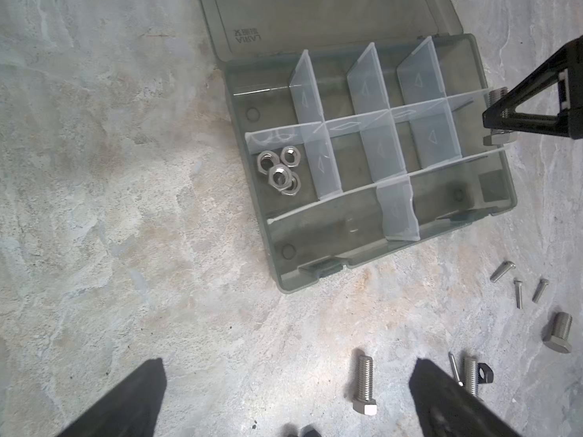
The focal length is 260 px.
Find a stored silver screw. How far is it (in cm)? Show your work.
Location: (557, 342)
Edges: (555, 350), (571, 315)
Apparent size = √((571 - 555)² + (350 - 315)²) = 38 px
Actual size ≈ 5.5 cm
Distance from the camera = focal length · actual size / apparent size = 260 · 5.5 / 38 = 37.6 cm
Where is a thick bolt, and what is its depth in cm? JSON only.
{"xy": [365, 406], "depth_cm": 27.3}
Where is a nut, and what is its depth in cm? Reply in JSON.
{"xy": [268, 158], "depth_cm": 28.0}
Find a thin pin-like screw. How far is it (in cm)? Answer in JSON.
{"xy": [544, 281], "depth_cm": 38.0}
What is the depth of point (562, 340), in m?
0.36
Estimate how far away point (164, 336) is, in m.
0.25
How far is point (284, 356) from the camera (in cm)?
27.6
